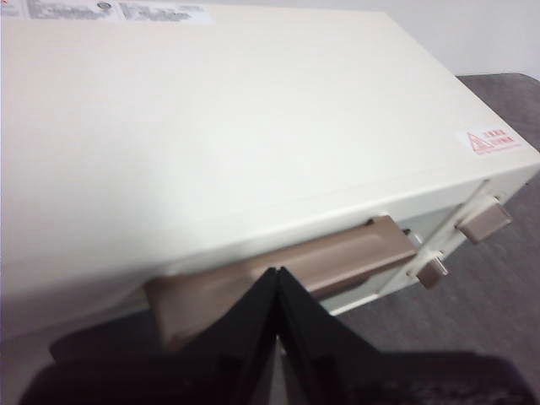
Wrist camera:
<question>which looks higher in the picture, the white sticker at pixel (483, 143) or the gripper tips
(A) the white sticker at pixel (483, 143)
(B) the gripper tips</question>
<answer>(A)</answer>
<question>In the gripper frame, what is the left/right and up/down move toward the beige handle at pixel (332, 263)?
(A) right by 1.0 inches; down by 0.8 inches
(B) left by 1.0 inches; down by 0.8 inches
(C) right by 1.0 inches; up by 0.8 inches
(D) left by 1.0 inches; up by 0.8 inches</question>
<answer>(A)</answer>
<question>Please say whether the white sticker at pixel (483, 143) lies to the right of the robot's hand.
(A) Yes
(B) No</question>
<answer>(A)</answer>
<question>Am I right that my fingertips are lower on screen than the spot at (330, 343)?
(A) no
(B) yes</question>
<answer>(A)</answer>
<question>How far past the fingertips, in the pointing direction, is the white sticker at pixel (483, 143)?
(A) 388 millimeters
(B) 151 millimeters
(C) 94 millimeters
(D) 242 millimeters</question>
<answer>(B)</answer>
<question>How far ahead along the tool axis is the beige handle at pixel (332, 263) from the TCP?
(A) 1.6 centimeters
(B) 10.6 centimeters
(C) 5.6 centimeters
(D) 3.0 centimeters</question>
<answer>(C)</answer>
